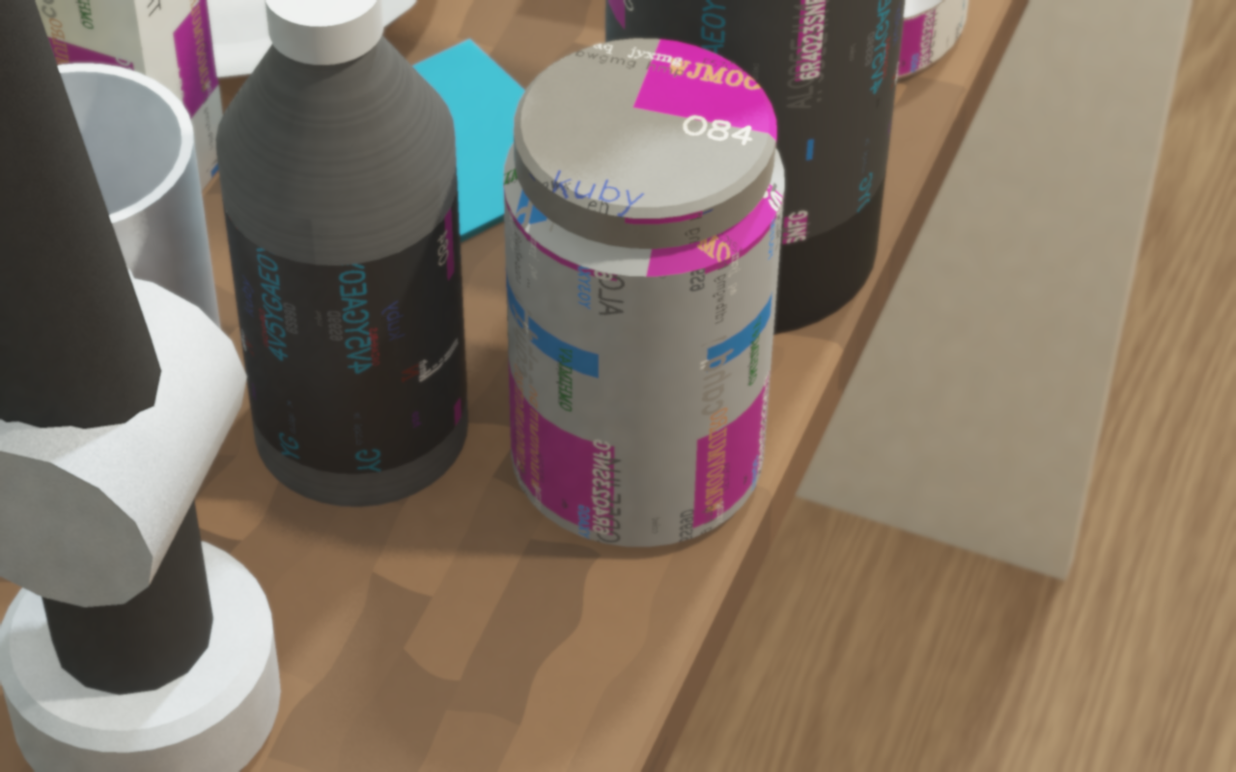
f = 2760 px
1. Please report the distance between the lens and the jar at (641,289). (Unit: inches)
About 28.1 inches
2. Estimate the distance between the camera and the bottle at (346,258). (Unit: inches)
About 28.8 inches
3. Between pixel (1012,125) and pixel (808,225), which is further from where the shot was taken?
Pixel (1012,125)
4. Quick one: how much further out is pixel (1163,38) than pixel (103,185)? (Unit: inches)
About 26.5 inches
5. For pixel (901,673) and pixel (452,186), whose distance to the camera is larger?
Pixel (901,673)
